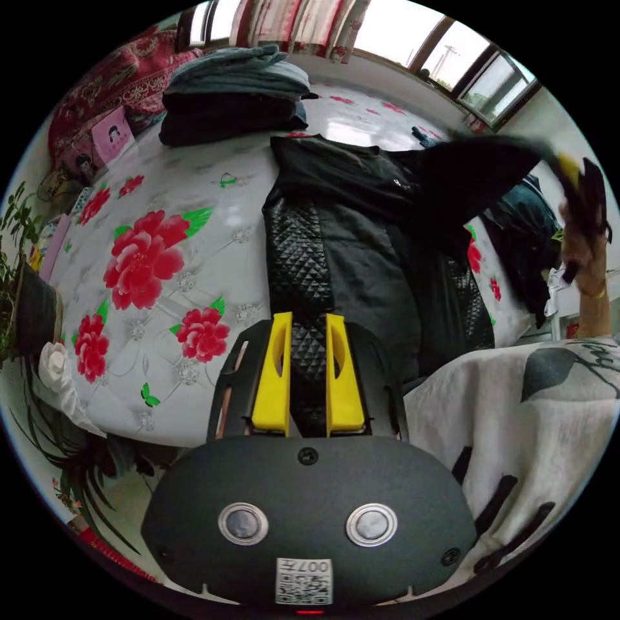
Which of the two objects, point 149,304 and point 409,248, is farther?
point 409,248

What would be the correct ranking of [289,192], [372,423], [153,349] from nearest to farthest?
[372,423], [153,349], [289,192]

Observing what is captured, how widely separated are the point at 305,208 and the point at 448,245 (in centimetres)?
35.1

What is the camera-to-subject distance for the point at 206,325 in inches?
10.00

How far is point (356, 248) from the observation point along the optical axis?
12.64 inches

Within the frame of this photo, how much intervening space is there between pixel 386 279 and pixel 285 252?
0.190 metres

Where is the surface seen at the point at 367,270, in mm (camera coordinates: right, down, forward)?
(100, -83, 316)

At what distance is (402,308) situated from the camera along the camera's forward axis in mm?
312

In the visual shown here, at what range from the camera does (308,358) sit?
0.848 ft

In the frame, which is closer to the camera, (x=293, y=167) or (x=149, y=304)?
(x=149, y=304)

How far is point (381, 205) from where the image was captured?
349 millimetres

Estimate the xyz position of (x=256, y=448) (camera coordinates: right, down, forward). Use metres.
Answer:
(-0.018, 0.042, 0.047)

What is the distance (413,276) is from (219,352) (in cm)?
37.8

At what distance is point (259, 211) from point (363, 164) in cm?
32.3

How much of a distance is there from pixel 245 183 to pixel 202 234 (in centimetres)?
15.7

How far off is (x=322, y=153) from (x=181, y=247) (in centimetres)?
41.0

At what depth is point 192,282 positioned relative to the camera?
26.2cm

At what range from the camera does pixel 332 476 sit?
0.041 m

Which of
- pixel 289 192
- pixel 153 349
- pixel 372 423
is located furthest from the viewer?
pixel 289 192

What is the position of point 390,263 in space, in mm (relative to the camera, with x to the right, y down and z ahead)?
(153, -103, 330)

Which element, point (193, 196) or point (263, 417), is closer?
point (263, 417)

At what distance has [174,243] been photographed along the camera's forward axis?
0.264m

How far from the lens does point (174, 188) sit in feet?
0.934
